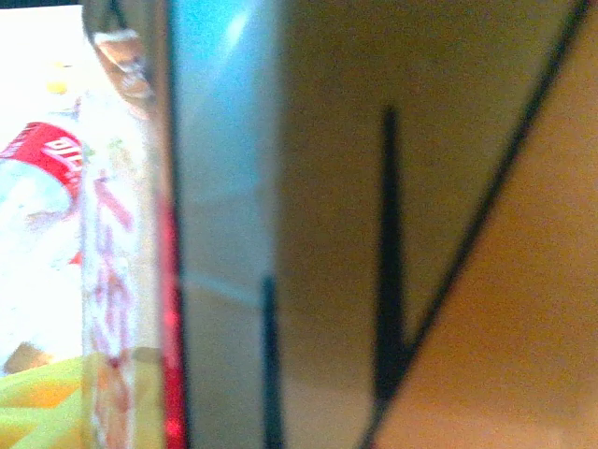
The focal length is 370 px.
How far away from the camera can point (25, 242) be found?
0.968 feet

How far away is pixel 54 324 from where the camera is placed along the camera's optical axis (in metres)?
0.272

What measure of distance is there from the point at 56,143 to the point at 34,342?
0.152 metres

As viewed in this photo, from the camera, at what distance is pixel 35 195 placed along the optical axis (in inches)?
10.89

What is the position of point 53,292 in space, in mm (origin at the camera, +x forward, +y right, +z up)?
(284, -193, -54)

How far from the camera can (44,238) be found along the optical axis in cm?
30.3

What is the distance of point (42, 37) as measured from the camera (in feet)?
1.402

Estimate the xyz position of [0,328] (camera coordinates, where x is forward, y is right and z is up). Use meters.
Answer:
(0.258, -0.214, -0.075)

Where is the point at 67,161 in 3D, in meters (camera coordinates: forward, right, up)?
(0.289, -0.185, 0.050)

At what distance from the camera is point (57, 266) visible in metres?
0.295

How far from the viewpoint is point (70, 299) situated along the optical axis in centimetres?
28.5

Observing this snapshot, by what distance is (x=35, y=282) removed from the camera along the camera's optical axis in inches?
11.10

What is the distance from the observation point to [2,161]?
26.6 centimetres
